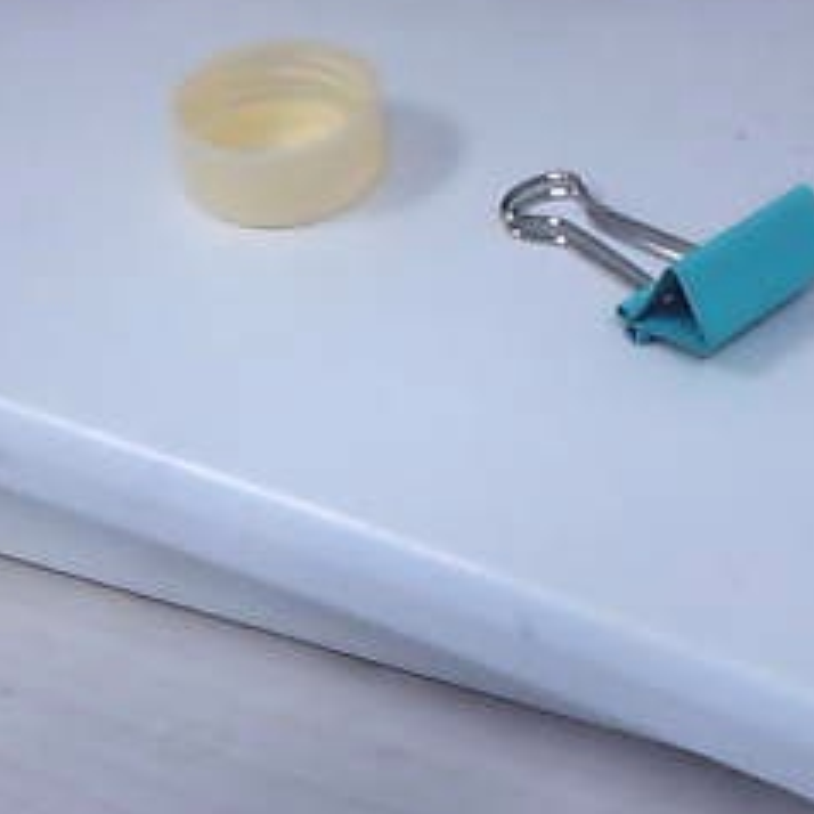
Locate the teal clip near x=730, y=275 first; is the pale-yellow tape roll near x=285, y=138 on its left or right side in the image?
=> left
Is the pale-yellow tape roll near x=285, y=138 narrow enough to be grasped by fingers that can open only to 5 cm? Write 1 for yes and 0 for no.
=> 1
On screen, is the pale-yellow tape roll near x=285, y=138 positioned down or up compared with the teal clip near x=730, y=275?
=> up
